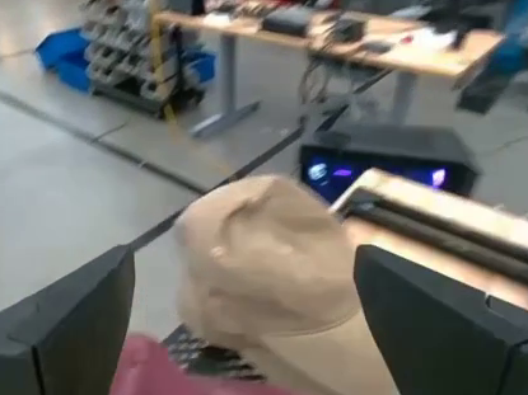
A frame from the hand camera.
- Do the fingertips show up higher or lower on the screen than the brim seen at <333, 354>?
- higher
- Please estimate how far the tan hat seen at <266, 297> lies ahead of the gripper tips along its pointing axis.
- around 19.1 centimetres
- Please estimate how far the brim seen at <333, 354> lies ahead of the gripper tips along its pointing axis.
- around 18.0 centimetres
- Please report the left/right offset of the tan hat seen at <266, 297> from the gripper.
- right by 3.4 centimetres
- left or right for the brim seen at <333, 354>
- right
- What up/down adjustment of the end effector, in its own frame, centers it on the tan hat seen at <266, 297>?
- down by 13.9 centimetres
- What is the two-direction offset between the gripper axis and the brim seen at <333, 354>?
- right by 9.1 centimetres, down by 18.7 centimetres
